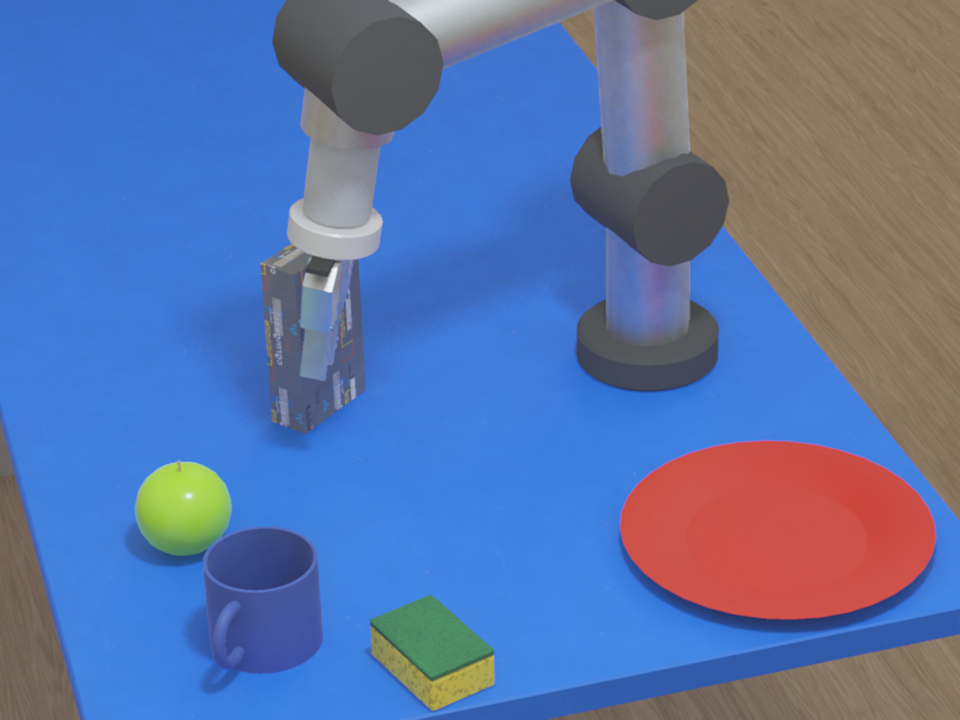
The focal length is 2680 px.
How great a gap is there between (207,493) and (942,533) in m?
0.624

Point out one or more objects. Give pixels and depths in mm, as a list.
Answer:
- sponge (432,652): 2098 mm

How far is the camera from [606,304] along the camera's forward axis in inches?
98.83

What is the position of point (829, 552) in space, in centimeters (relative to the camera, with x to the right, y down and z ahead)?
(29.4, 16.2, 225.5)

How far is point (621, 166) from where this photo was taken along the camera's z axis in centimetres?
240.5

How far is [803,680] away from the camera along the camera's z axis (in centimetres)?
335.9

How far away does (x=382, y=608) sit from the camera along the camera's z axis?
2.209 m

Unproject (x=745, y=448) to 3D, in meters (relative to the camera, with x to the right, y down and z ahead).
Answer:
(0.235, 0.078, 2.375)

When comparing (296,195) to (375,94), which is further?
(296,195)

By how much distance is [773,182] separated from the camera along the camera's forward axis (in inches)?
178.17

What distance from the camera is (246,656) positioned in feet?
6.992

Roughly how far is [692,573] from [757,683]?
3.829 feet

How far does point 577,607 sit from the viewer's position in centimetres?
220.4

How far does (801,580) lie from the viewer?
7.290 feet

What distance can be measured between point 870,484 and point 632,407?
0.252 meters

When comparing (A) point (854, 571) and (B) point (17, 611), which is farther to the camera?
(B) point (17, 611)

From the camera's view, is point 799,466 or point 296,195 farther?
point 296,195

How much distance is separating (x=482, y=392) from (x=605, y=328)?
133 millimetres
